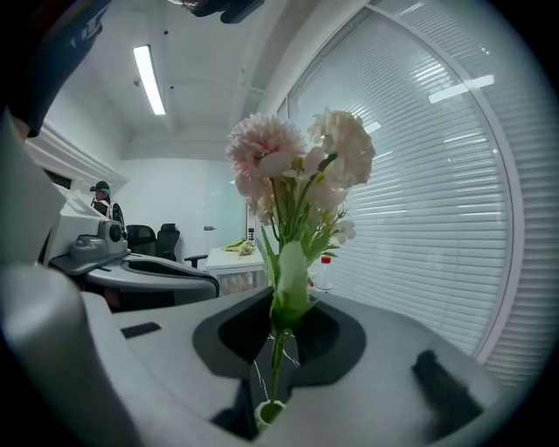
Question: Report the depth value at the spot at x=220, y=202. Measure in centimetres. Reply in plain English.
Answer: About 267.7 centimeters.

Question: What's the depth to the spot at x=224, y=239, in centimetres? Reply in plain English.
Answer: I'd estimate 266.1 centimeters.

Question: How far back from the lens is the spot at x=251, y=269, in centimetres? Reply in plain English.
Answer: Depth: 105.0 centimeters.

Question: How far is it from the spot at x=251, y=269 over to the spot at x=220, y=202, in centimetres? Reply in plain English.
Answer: Close to 211.8 centimeters.

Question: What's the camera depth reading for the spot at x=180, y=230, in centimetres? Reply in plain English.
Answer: It's 231.0 centimeters away.

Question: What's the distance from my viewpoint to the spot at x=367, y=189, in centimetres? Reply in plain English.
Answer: Depth: 47.0 centimeters.

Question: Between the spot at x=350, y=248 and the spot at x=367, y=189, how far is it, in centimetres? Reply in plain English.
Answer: The distance is about 26.1 centimeters.

